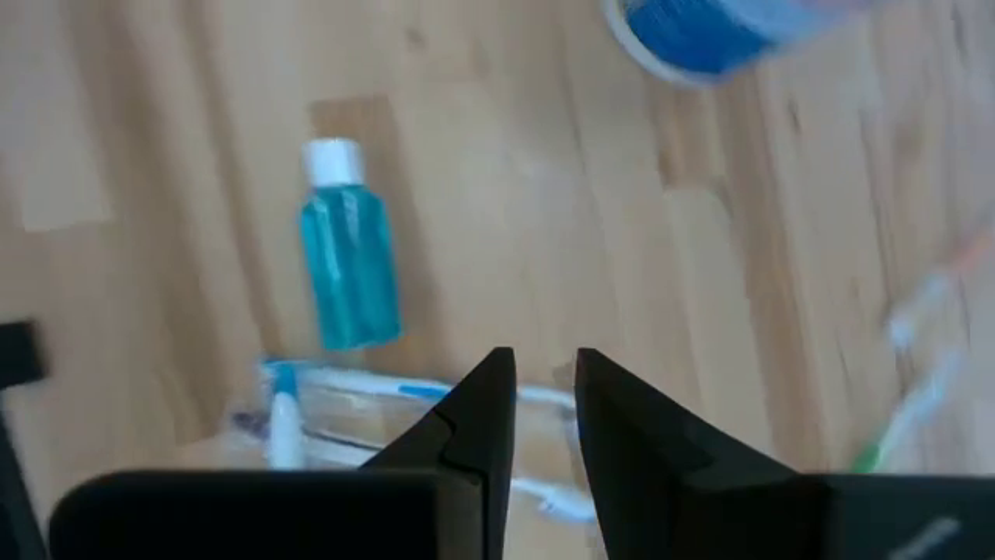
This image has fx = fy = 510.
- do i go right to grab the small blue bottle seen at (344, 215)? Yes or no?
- no
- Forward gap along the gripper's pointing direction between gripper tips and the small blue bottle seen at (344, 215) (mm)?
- approx. 118 millimetres
